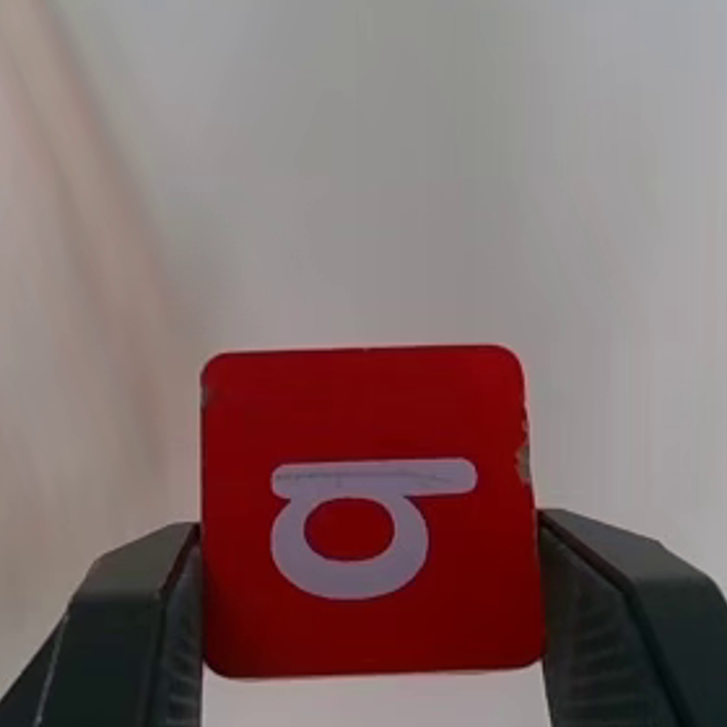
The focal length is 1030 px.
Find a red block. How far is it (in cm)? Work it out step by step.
Position in the image: (369, 546)
Endpoints: (204, 517), (533, 506)
Span in the image = √((533 - 204)² + (517 - 506)²) = 329 px
Real span ≈ 3.1 cm
Distance = focal length × real span / span in the image = 1030 × 3.1 / 329 = 9.7 cm
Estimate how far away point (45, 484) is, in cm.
15.0
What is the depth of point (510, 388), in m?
0.102
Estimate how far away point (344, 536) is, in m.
0.097
